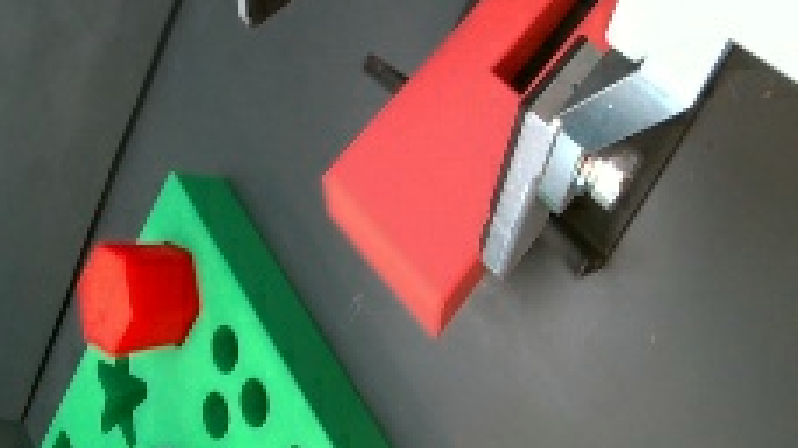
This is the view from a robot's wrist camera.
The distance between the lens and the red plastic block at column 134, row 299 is 0.31 meters.
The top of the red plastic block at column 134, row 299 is 0.10 meters above the table.
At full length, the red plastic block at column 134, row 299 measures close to 0.07 meters.
